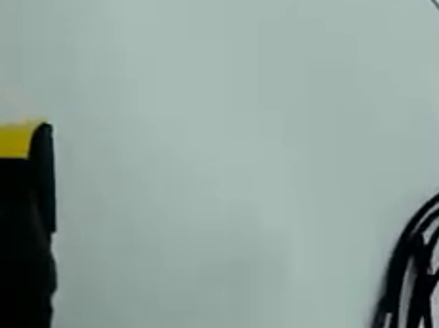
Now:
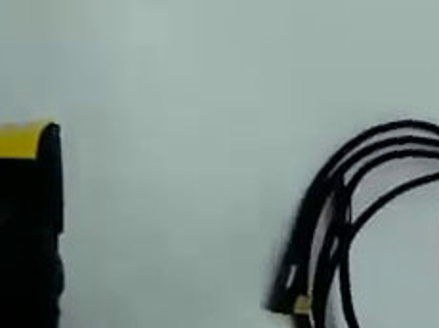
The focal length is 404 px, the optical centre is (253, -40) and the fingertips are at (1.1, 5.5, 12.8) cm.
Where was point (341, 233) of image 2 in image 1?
[423, 283]
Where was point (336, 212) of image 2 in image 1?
[420, 267]
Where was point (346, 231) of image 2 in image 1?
[427, 282]
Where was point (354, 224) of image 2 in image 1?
[434, 275]
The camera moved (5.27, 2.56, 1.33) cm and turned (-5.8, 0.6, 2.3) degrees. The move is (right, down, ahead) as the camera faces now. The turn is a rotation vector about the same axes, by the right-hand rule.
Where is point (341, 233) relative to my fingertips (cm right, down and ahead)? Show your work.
Match in image 1: (423, 283)
Lens distortion: too large to triangulate
Depth: about 14.1 cm
Right of the camera: about 3.8 cm
Down from the camera: about 11.7 cm
From the fingertips = (right, down, depth) - fingertips = (3.8, 11.7, 14.1) - (1.1, 5.5, 12.8) = (2.7, 6.2, 1.3) cm
If I closed now, would that point be between the fingertips? no
